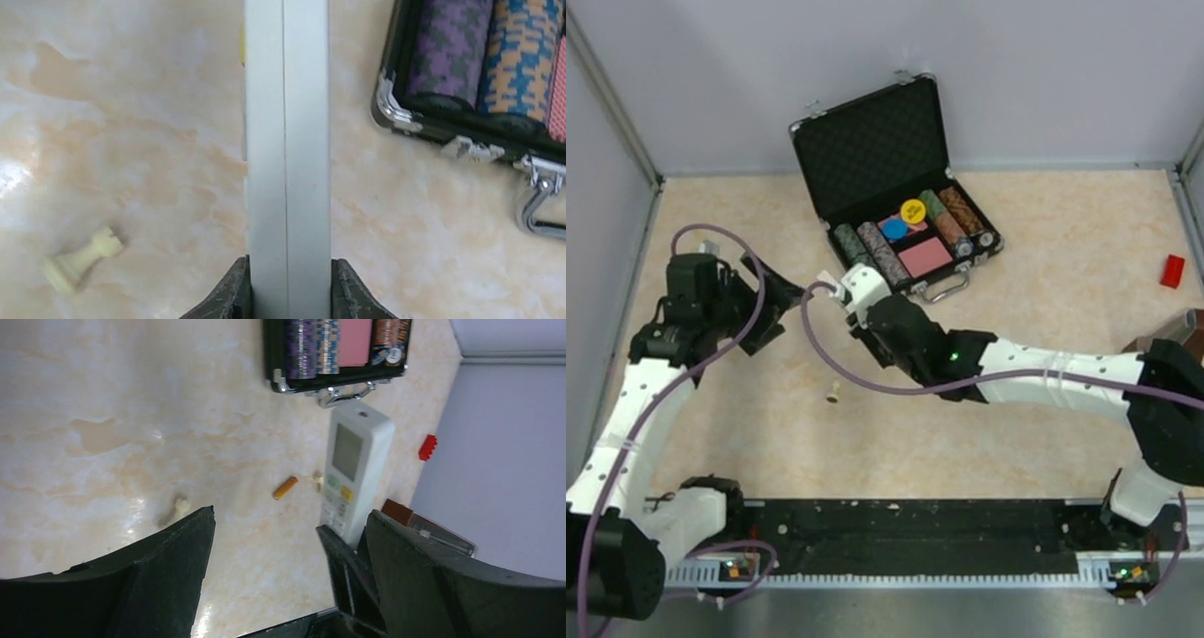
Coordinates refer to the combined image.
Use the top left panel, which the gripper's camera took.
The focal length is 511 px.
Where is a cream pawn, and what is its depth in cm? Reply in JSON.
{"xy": [83, 260], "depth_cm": 25.4}
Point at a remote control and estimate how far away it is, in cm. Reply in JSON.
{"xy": [285, 89], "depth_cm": 11.3}
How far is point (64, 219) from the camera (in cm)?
26.7
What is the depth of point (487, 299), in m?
0.30
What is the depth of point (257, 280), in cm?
11.7
